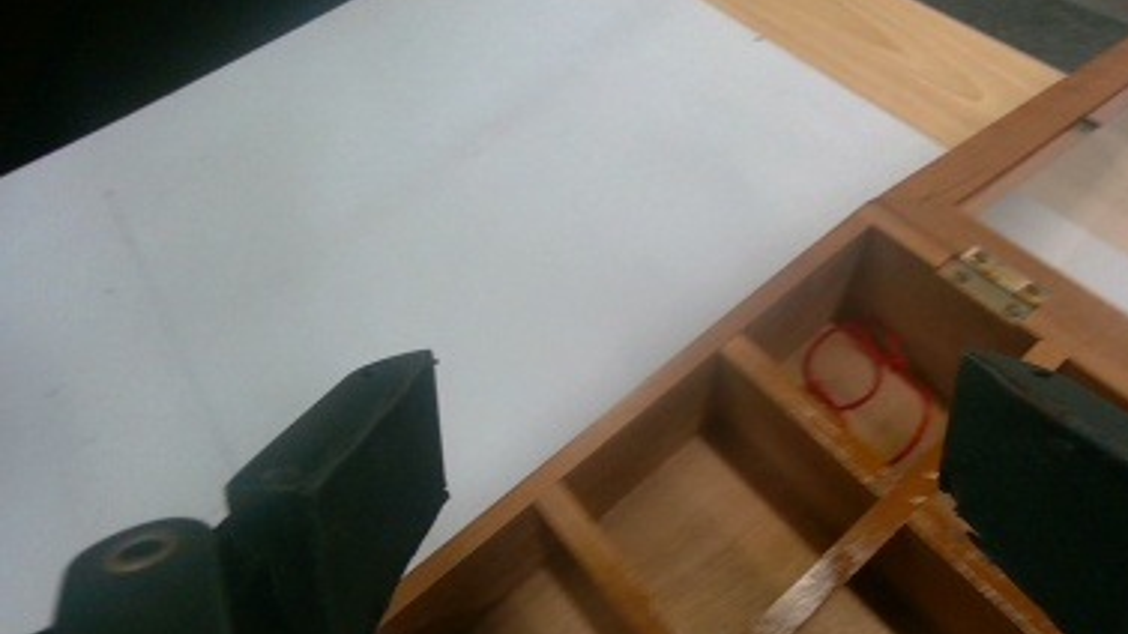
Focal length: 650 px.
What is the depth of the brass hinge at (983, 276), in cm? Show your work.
Actual size ≈ 2.5 cm
Opposite edges: (954, 257), (1034, 310)
Size in pixels = √((1034 - 954)² + (310 - 257)²) = 96 px
Depth = focal length · actual size / size in pixels = 650 · 2.5 / 96 = 16.9 cm
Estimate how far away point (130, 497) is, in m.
0.233
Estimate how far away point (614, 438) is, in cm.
17.1
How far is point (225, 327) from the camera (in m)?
0.267
